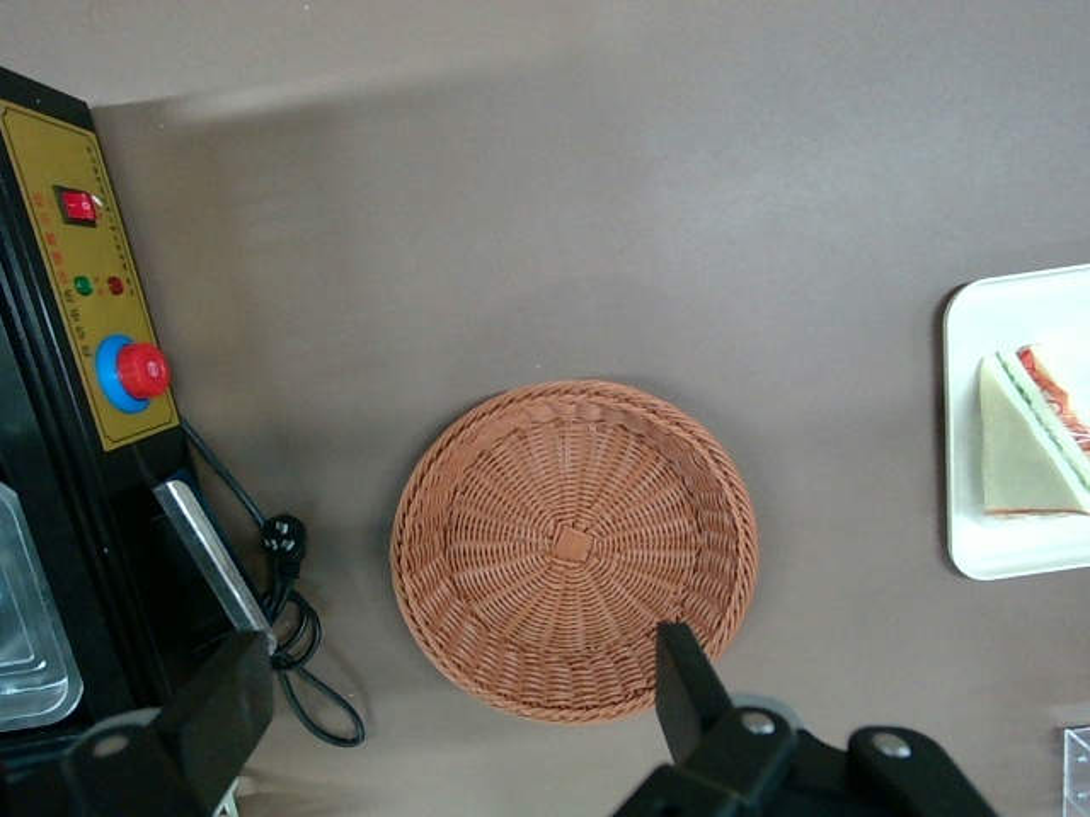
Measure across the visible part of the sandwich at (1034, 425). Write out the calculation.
Actual span ≈ 14.0 cm
Opposite edges: (1034, 346), (1034, 514)
Apparent span = 514 − 346 = 168 px
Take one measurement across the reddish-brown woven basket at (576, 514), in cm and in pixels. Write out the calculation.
Actual span ≈ 28.9 cm
Opposite edges: (429, 654), (716, 442)
Apparent span = √((716 − 429)² + (654 − 442)²) = 357 px
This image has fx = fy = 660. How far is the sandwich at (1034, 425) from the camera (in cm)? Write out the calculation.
Depth = focal length × actual span / apparent span = 660 × 14.0 / 168 = 55.0 cm
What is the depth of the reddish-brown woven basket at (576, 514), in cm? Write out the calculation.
Depth = focal length × actual span / apparent span = 660 × 28.9 / 357 = 53.4 cm
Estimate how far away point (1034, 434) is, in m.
0.516
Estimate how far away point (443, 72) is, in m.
0.508
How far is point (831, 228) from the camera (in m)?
0.531
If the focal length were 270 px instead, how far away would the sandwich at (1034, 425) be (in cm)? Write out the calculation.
Depth = focal length × actual span / apparent span = 270 × 14.0 / 168 = 22.5 cm
